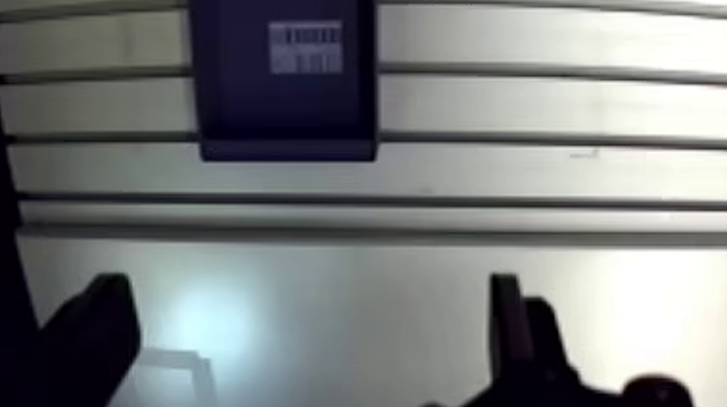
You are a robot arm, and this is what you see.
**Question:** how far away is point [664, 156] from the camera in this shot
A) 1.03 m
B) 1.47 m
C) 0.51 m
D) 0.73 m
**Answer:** C

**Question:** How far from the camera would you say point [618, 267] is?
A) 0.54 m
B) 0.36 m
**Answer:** A

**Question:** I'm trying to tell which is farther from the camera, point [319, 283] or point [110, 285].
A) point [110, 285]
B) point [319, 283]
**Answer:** B

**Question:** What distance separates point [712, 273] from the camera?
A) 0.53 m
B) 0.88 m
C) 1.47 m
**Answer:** A

